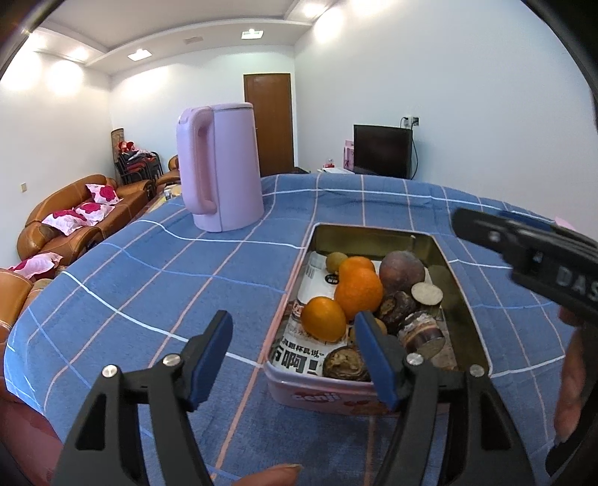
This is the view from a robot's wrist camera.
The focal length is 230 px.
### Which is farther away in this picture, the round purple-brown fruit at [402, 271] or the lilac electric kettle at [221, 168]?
lilac electric kettle

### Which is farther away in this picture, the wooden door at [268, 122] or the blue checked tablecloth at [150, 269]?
wooden door

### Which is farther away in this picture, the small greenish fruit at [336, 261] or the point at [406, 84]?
point at [406, 84]

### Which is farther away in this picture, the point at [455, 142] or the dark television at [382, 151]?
dark television at [382, 151]

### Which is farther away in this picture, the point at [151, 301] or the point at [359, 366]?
point at [151, 301]

